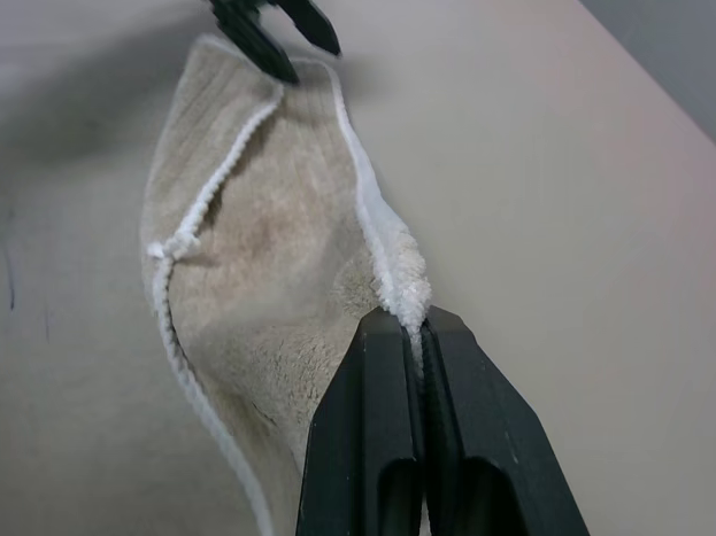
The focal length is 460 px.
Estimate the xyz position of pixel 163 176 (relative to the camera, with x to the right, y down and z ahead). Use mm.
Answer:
(-142, -67, 330)

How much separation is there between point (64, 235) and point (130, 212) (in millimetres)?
45

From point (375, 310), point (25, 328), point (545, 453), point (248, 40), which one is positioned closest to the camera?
point (545, 453)

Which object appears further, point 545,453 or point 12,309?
point 12,309

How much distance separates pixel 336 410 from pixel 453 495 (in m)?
0.020

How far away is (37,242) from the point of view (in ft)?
0.987

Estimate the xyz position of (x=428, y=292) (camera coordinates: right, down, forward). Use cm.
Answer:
(1.4, 0.5, 9.3)

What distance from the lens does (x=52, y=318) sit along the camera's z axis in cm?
28.2

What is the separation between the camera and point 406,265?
9.9 cm

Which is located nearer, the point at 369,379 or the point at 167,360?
the point at 369,379

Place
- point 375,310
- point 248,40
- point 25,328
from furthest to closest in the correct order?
point 248,40 → point 25,328 → point 375,310

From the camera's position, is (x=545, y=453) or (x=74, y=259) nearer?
(x=545, y=453)

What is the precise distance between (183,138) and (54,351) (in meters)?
0.176

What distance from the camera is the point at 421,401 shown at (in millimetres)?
73

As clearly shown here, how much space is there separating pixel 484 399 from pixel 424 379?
12mm

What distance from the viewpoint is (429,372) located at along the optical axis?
0.239ft

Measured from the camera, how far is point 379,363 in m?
0.071

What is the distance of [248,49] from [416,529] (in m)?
0.367

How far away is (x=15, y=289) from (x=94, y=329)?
0.059 m

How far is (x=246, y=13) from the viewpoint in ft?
1.117

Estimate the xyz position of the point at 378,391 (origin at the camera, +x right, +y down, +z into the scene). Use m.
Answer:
(0.003, 0.018, 0.066)

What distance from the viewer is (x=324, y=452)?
0.061 metres

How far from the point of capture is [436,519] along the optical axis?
65 millimetres
